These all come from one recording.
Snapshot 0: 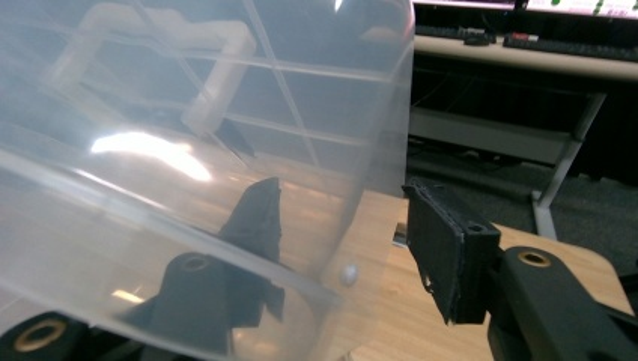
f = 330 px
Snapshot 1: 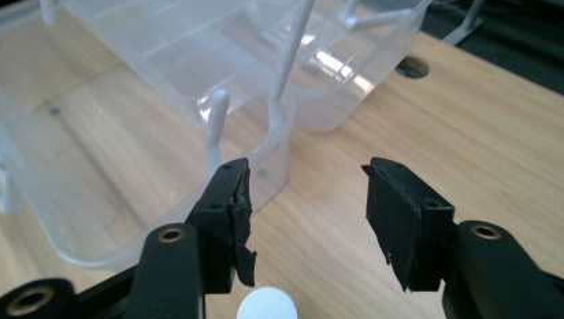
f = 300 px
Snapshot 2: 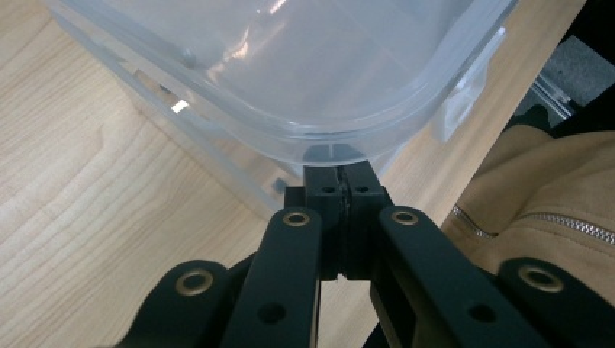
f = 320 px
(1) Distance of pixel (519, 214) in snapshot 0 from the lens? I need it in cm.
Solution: 158 cm or so.
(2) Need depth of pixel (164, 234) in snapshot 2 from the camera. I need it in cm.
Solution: Around 23 cm.
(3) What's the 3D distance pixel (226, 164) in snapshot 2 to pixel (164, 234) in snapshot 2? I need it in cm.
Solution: 7 cm or so.
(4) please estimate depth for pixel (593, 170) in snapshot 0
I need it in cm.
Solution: The depth is 185 cm.
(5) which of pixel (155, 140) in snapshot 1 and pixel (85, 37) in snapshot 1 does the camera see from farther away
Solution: Pixel (85, 37) in snapshot 1 sits farther back.
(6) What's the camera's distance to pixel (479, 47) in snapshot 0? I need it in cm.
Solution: It's 115 cm away.
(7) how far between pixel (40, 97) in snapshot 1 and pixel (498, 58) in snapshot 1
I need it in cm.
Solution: Somewhere around 176 cm.
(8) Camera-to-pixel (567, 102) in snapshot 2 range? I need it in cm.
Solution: I'd estimate 122 cm.
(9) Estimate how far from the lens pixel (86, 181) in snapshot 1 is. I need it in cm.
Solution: The depth is 32 cm.
